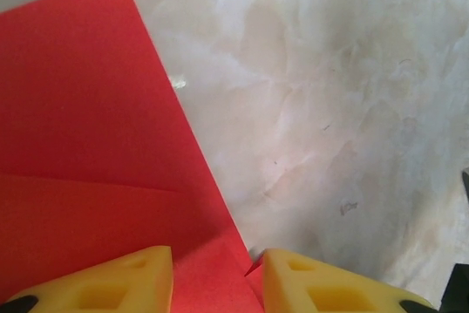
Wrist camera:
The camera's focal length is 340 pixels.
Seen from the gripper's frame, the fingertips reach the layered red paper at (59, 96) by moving 3.3 cm left, 4.9 cm up and 0.2 cm back.
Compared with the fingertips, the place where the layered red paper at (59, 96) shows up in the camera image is higher.
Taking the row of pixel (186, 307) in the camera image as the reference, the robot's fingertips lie above it.
